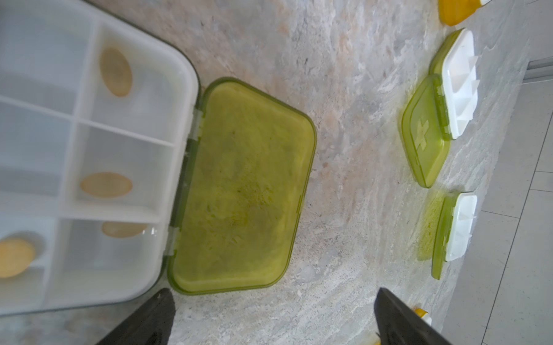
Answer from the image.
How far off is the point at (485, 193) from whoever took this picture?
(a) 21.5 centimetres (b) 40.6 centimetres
b

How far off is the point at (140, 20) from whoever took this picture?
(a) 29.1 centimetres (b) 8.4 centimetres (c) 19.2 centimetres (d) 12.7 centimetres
b

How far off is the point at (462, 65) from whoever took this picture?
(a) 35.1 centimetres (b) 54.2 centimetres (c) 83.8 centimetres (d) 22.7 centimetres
d

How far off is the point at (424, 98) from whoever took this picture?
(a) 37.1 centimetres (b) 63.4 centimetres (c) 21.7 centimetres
c

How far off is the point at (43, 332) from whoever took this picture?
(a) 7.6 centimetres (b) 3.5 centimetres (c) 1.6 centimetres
a

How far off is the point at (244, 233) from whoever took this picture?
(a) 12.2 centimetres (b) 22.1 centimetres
a

